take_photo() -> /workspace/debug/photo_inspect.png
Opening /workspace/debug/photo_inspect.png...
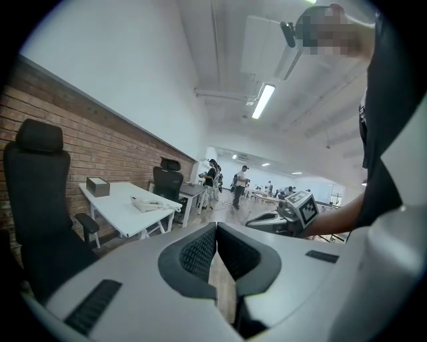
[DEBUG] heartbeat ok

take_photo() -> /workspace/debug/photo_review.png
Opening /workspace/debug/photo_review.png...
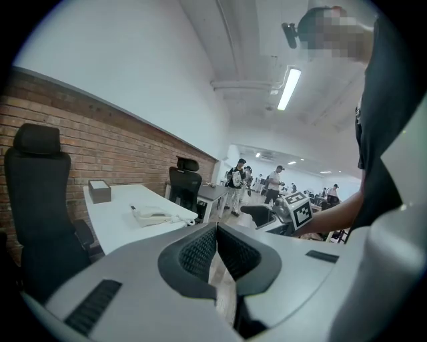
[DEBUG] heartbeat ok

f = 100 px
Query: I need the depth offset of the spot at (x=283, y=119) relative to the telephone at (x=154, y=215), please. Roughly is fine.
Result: Approx. 2.4 metres
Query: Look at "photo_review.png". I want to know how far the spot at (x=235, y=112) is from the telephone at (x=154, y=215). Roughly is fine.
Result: Approx. 3.7 metres
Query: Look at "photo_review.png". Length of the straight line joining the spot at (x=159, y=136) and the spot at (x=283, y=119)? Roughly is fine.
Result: Approx. 3.7 metres
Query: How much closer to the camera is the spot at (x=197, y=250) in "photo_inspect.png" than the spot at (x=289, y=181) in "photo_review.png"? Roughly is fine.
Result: 3.8 metres
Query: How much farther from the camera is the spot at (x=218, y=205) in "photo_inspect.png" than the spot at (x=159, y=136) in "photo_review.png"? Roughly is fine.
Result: 2.5 metres
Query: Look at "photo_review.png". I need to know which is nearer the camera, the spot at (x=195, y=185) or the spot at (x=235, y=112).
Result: The spot at (x=195, y=185)
